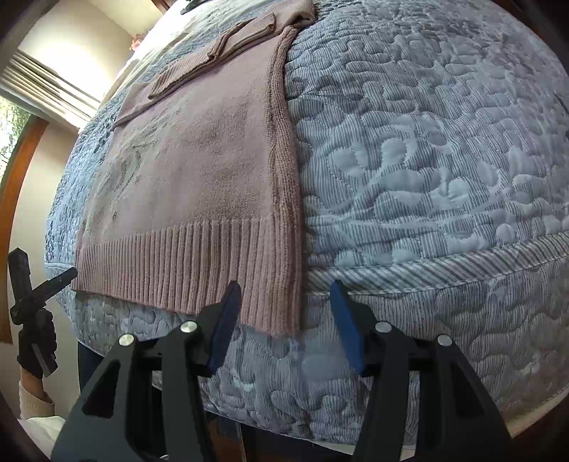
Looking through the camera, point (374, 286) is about 0.11 m away.
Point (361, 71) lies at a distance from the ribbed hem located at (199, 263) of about 0.21 m.
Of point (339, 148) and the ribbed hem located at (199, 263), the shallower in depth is point (339, 148).
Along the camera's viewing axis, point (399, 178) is 0.12 m out.
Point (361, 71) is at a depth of 0.14 m.
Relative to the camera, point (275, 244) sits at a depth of 0.13 m.
